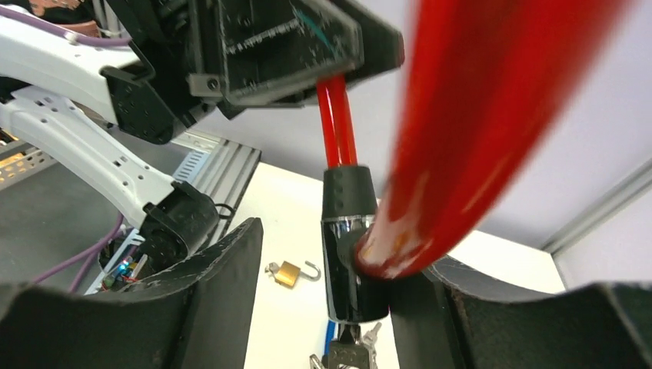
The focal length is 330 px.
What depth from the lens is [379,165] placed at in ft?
2.36

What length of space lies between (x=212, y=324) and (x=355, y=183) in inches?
2.74

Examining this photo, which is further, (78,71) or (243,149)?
(243,149)

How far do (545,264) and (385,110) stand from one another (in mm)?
506

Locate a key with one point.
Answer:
(346, 356)

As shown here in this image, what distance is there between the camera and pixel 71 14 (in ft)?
2.08

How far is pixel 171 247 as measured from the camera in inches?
15.76

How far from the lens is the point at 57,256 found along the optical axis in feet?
1.51

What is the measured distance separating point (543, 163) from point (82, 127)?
2.508ft

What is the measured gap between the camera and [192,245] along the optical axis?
16.18 inches

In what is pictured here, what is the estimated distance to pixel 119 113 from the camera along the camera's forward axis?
0.946ft

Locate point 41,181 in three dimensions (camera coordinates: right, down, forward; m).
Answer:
(-0.460, -0.006, 0.535)

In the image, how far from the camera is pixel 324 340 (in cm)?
48.5

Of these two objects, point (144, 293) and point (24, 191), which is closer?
point (144, 293)

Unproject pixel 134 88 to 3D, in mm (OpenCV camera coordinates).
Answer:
(-150, -78, 262)

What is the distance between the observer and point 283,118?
0.67 m

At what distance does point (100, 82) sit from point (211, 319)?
282 mm

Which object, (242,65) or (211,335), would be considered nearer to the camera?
(211,335)
